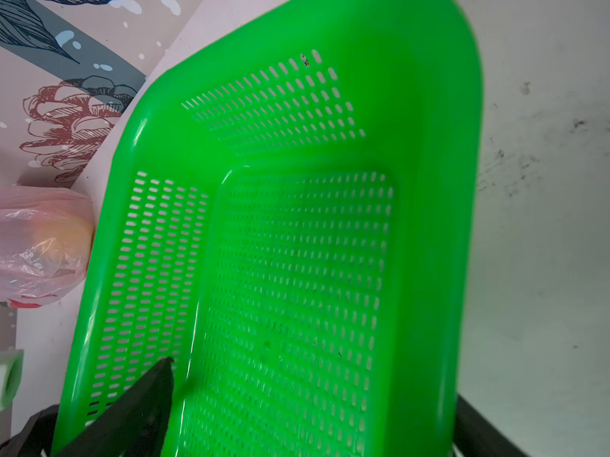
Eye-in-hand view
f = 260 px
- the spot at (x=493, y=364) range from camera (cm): 15.5
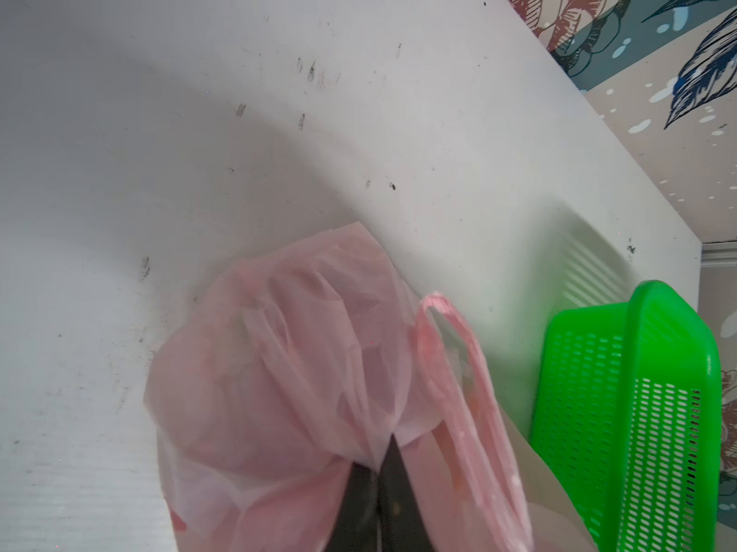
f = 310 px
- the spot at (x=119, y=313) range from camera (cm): 16.9
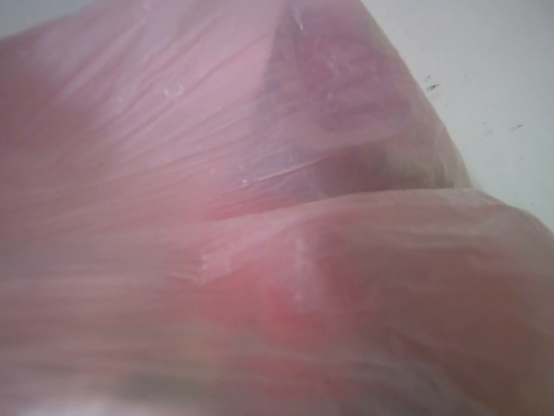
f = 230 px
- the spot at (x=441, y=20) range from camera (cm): 22.5
